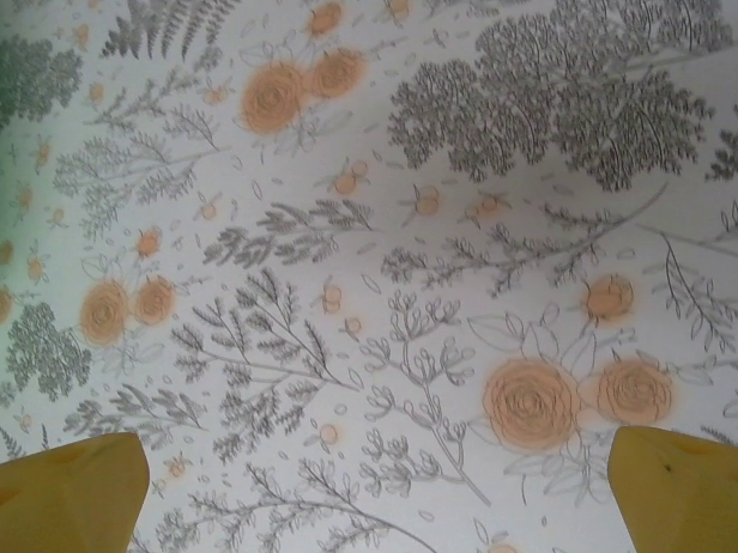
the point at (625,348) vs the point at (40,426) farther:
point at (40,426)
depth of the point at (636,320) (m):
0.19
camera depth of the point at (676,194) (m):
0.19
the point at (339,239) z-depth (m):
0.25
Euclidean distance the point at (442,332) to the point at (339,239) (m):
0.07
